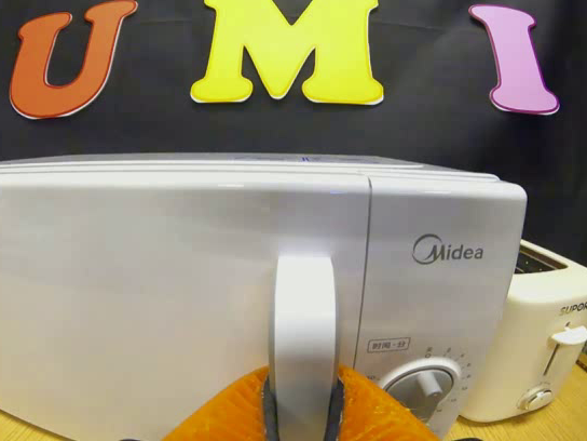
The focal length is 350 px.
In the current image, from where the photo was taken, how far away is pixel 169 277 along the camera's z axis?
120 millimetres

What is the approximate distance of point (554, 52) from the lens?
493 mm

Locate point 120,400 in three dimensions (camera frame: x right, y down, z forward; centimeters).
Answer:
(-8.8, 10.2, 13.6)

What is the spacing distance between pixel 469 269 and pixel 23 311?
204 mm

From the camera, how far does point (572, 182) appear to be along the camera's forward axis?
1.769 feet

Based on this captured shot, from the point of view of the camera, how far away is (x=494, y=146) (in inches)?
21.23

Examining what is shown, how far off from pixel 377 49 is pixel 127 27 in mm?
487

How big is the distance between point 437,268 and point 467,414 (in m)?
0.21

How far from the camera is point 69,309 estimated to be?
12.3 centimetres

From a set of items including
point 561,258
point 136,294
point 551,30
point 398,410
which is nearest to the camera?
point 398,410

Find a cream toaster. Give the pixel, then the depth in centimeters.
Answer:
(540, 337), 18.3 centimeters

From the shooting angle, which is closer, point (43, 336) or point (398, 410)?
point (398, 410)

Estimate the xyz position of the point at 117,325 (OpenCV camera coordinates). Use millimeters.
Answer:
(-74, 50, 125)

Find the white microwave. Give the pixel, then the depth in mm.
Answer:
(130, 283), 120 mm

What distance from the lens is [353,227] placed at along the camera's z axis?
4.63 inches

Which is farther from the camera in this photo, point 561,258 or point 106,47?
point 106,47

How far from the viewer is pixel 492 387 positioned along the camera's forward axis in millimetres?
205

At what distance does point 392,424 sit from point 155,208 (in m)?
0.11

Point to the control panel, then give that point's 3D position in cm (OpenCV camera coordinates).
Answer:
(442,294), at (6.0, 3.4, 12.6)

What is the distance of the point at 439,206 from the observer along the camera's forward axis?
0.383 feet
